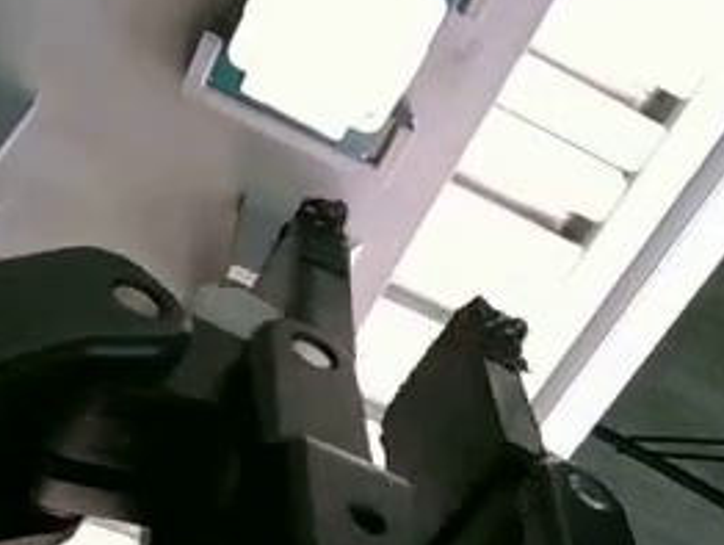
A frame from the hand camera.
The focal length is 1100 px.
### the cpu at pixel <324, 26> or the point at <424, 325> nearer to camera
cpu at pixel <324, 26>

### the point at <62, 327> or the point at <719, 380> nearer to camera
point at <62, 327>

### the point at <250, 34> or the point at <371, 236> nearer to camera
point at <250, 34>

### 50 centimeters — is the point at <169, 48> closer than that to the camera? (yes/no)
yes

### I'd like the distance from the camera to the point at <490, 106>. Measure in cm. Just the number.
29.4

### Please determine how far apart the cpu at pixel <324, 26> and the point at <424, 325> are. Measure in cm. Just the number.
10.1

